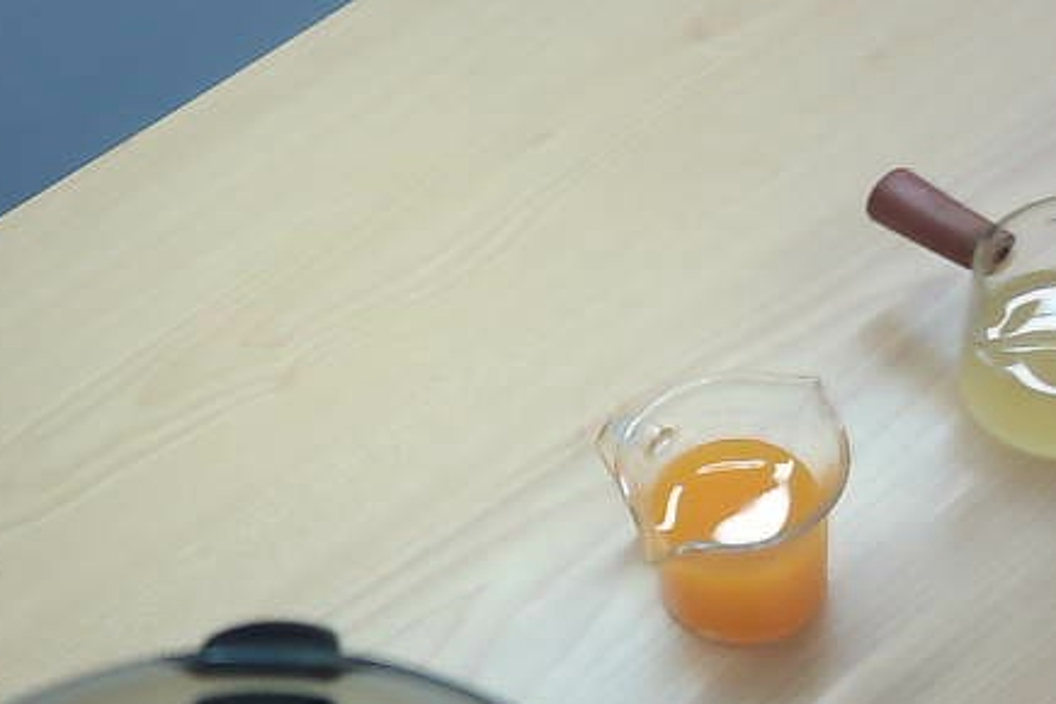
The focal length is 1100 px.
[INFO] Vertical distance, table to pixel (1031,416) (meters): 0.016
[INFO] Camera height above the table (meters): 0.307
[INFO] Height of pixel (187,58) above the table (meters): 0.022
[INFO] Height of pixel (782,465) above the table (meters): 0.046
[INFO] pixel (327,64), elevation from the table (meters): 0.000
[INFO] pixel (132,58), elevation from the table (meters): 0.037
